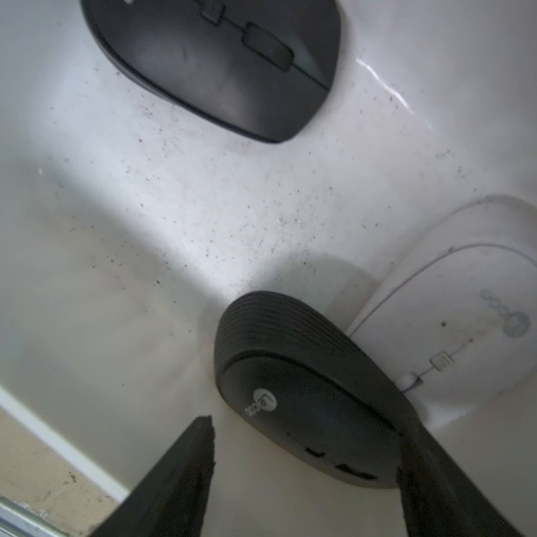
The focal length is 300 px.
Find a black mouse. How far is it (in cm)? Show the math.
Pixel: (240, 60)
Opposite edges: (121, 71), (334, 71)
Size in the image = 334 - 121 = 213 px
Physical size ≈ 7.7 cm
Depth = focal length × physical size / size in the image = 300 × 7.7 / 213 = 10.8 cm
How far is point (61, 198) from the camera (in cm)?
14.4
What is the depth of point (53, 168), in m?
0.141
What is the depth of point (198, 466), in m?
0.086
